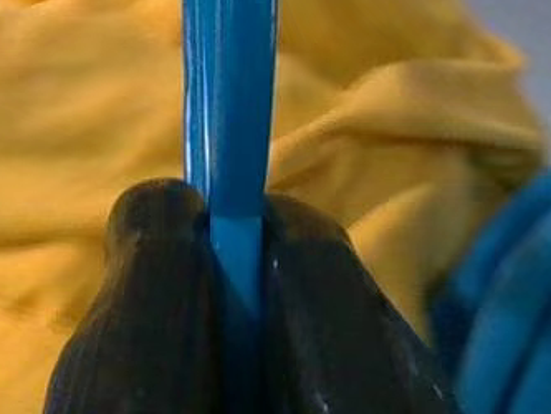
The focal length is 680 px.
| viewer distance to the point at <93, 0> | 8 inches. |
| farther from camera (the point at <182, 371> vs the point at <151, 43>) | The point at <151, 43>. |
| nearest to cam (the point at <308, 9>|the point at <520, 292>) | The point at <520, 292>. |
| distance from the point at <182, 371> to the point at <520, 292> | 5 inches. |
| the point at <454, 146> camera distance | 8 inches. |
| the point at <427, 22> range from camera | 8 inches. |
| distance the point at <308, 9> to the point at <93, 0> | 3 inches. |
